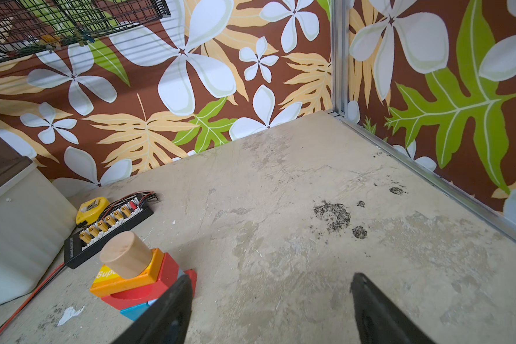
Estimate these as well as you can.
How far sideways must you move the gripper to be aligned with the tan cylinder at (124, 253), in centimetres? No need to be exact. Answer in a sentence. To line the gripper up with the tan cylinder at (124, 253), it needs to move 12 centimetres to the left.
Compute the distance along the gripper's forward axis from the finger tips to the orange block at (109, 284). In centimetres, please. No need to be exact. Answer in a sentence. Projected onto the approach axis, the distance from the fingertips to the orange block at (109, 284) comes to 6 centimetres.
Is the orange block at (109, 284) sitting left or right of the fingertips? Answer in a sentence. To line up with the orange block at (109, 284), the gripper must shift left.
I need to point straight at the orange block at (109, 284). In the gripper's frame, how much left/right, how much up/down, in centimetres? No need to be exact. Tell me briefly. You'd move 15 centimetres to the left and 8 centimetres down.
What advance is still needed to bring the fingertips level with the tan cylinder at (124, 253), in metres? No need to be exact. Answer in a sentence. For the fingertips to be even with the tan cylinder at (124, 253), the arm must advance 0.06 metres.
